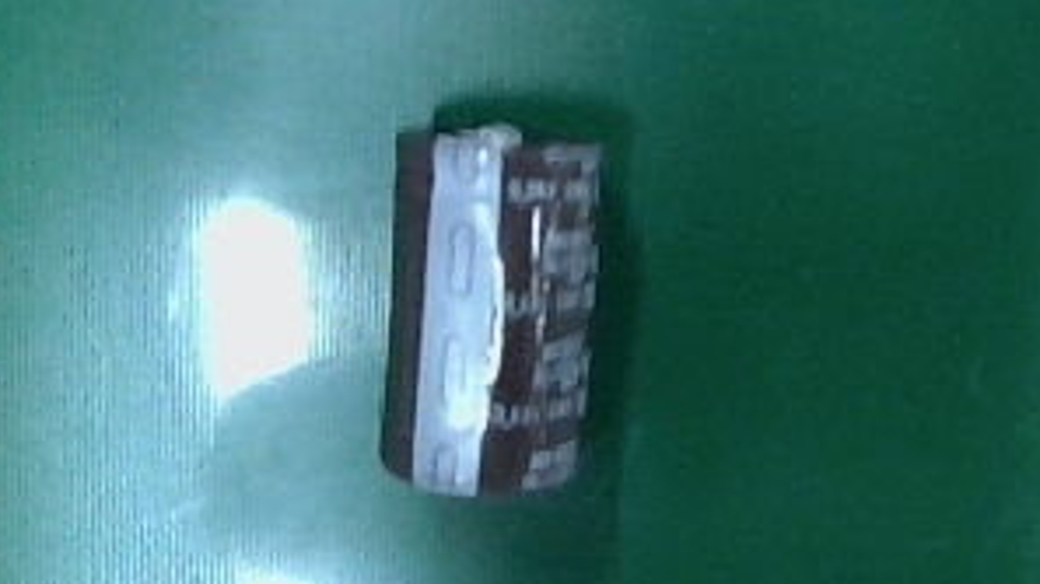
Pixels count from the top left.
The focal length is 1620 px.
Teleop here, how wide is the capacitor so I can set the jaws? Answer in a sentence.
The real-world width of the capacitor is close to 1.2 inches.
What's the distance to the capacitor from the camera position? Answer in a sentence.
In camera coordinates, the capacitor has a depth of 9.3 inches.
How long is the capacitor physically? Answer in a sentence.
Tip to tip, the capacitor measures about 2.2 inches.
